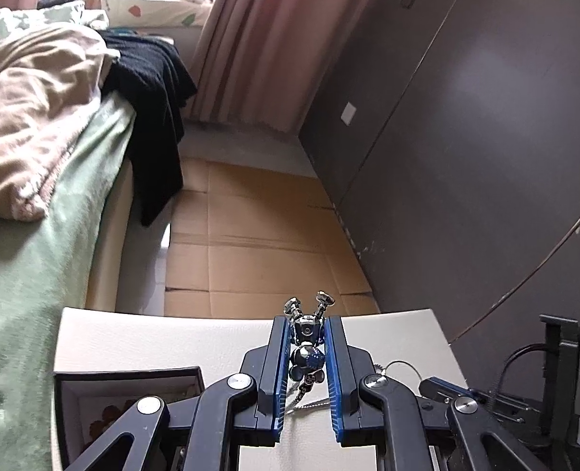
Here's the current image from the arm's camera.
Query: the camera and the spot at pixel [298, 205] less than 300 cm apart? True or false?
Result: True
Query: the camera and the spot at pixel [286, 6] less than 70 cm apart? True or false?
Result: False
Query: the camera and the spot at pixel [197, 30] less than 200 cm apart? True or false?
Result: True
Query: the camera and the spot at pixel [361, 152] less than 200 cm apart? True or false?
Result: True
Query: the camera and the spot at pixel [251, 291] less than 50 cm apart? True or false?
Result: False
